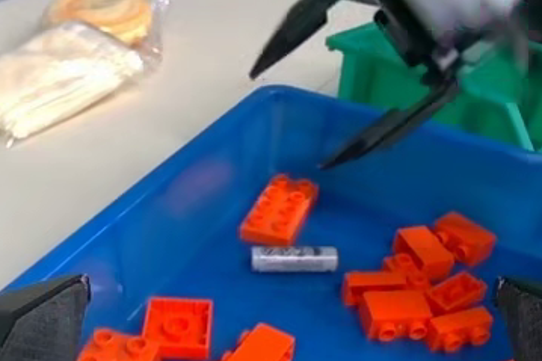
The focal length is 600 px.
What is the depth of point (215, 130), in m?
0.321
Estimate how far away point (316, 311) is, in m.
0.296
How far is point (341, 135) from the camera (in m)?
0.364
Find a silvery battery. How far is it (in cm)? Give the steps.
Pixel: (296, 259)
Edge pixels: (252, 259), (337, 259)
Span in pixels = 337 - 252 = 85 px
Physical span ~ 4.4 cm
Distance from the camera = focal length * physical span / span in pixels = 600 * 4.4 / 85 = 31.1 cm
